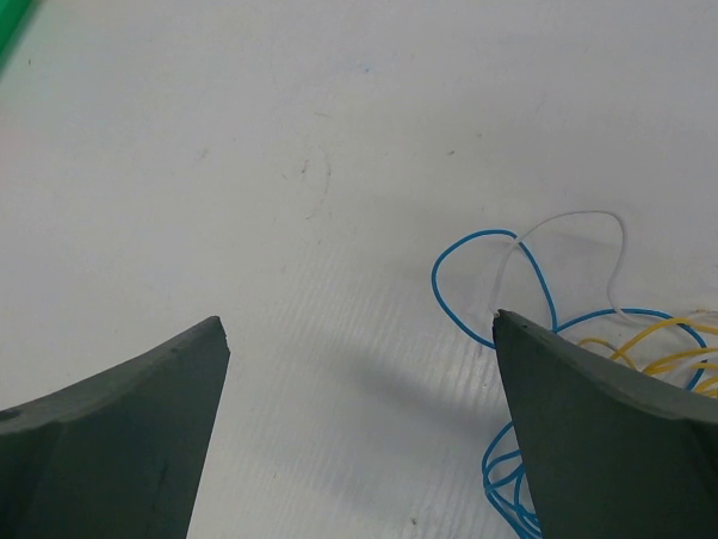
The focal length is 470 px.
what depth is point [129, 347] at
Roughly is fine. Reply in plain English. The distance from the camera to point [129, 347] is 29 cm.
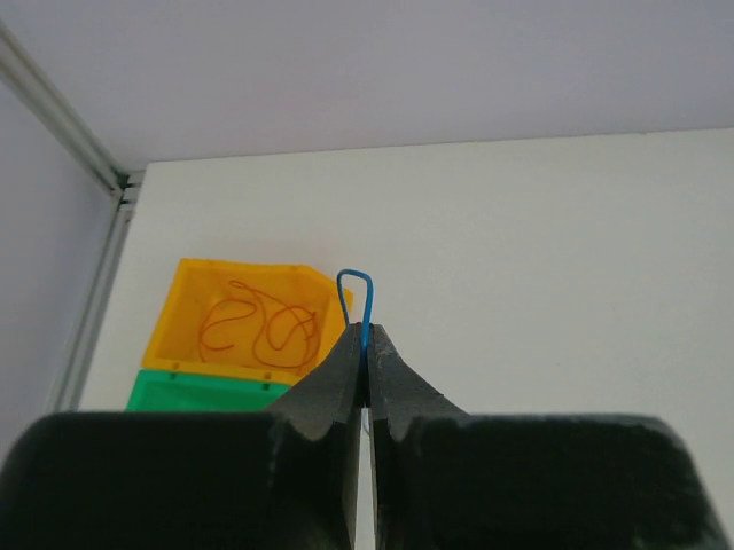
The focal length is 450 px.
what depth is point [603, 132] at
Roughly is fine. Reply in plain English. The distance from the camera to point [603, 132] is 60 cm.
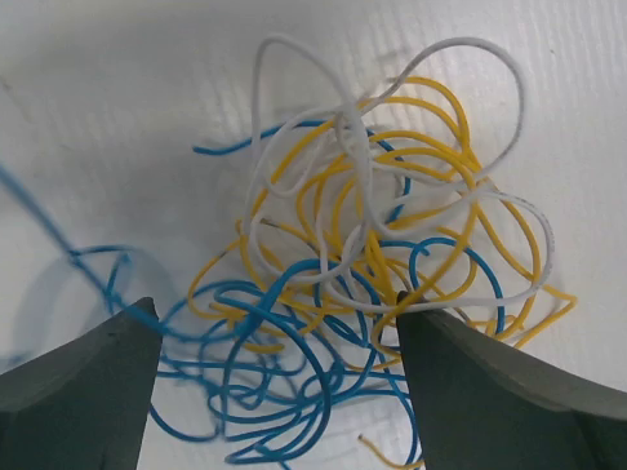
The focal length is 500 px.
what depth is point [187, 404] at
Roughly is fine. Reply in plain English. The distance from the camera to point [187, 404] is 19 cm.
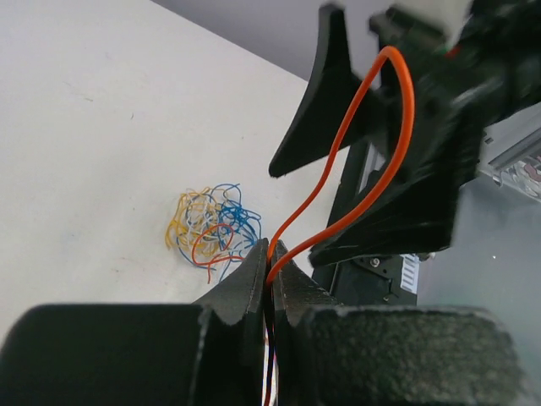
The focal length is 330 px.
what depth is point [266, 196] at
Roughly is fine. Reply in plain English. The distance from the camera to point [266, 196] is 51 cm.
